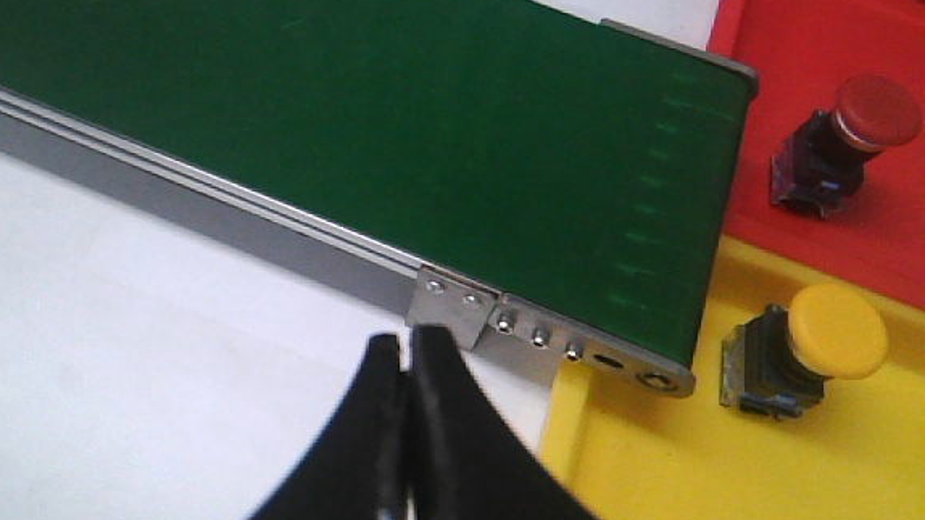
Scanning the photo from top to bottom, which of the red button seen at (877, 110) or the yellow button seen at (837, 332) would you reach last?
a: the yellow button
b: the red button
a: the yellow button

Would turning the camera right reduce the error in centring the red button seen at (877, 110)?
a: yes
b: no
a: yes

